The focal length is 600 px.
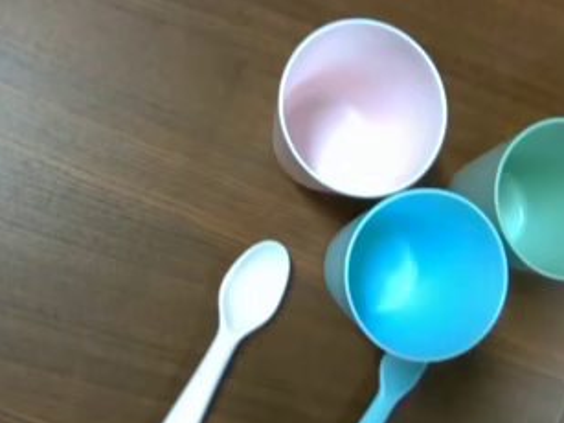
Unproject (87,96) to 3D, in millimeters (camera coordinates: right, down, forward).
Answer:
(-105, -61, 326)

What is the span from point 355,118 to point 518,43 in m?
0.12

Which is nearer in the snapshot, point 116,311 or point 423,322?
point 423,322

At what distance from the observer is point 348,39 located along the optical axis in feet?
0.90

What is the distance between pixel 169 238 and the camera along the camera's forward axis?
0.33 meters

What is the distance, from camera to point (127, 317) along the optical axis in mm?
321

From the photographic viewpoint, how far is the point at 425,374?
0.34m

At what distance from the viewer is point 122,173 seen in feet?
1.07

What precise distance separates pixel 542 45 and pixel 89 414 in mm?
344

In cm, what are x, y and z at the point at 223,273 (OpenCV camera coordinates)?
(-3.2, 3.4, 33.1)

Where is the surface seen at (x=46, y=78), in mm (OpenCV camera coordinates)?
(-125, -71, 324)

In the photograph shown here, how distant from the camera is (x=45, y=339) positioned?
0.31m

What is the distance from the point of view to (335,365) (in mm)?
337

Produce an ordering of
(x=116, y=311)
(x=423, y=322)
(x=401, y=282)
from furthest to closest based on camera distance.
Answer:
(x=401, y=282) > (x=116, y=311) > (x=423, y=322)

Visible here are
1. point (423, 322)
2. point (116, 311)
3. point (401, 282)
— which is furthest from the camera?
point (401, 282)

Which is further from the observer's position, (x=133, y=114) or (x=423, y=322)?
(x=133, y=114)

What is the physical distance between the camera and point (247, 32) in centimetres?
34.3

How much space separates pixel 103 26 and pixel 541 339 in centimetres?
31.2

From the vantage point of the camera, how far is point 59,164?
1.055ft

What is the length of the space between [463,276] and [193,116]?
0.17 metres

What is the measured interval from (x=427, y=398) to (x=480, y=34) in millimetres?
221

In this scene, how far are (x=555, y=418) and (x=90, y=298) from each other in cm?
28.4
